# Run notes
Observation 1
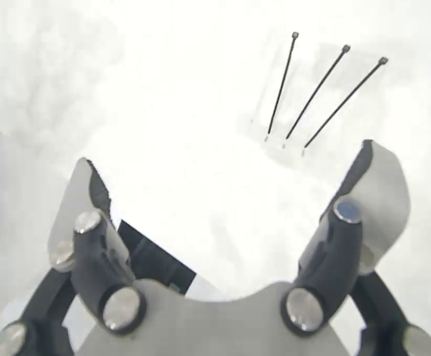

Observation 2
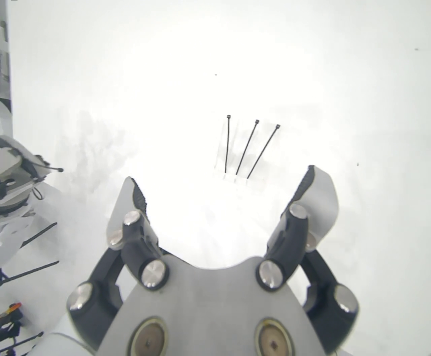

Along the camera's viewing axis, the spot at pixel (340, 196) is 0.22 metres out.
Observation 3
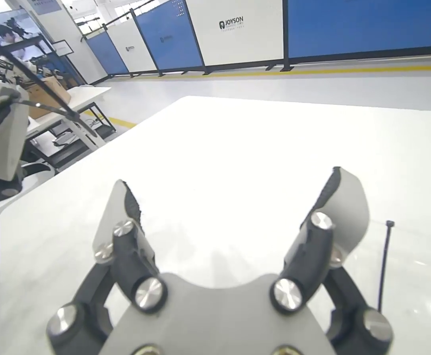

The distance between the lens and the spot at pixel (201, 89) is 2.24 metres.
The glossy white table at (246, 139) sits 0.35 metres from the camera.
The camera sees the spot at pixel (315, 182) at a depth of 0.24 metres.
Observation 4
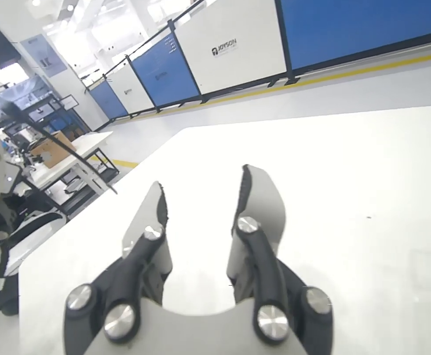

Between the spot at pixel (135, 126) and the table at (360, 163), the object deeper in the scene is the spot at pixel (135, 126).
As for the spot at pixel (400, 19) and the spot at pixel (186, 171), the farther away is the spot at pixel (400, 19).
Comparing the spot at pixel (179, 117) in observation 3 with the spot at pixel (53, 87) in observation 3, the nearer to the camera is the spot at pixel (179, 117) in observation 3.
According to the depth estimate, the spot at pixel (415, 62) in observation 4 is 1.57 metres from the camera.
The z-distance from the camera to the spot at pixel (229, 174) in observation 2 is 0.26 metres.
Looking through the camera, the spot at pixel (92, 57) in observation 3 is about 3.76 metres away.
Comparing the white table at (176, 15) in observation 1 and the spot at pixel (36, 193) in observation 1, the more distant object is the spot at pixel (36, 193) in observation 1.
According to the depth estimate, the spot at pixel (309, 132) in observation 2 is 0.22 metres from the camera.
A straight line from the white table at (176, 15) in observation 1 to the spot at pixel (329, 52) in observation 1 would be 0.17 metres long.
